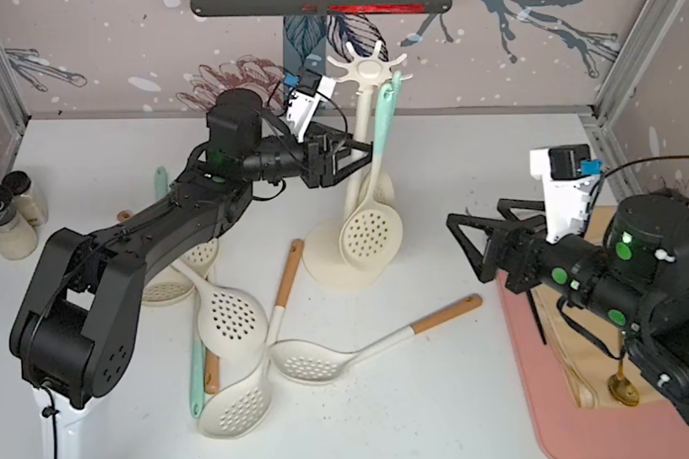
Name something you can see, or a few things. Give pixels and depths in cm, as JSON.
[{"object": "cream salt shaker", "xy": [17, 180], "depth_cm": 100.2}]
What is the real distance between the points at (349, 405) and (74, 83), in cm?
80.2
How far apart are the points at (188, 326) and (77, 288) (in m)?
0.399
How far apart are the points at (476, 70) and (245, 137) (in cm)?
67.6
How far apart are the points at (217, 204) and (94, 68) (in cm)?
62.2
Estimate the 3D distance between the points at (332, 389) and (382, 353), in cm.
9.4
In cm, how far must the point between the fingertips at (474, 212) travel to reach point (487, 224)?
8.4
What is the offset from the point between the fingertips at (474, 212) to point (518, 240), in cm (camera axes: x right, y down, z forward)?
1.0, 1.9, -10.1
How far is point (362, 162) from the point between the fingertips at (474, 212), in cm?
16.9
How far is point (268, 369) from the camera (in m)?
0.887
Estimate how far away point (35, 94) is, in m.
1.233
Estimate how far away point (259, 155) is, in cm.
77.5
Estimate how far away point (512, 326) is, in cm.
92.8
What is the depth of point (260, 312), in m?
0.952
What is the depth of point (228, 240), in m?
1.036
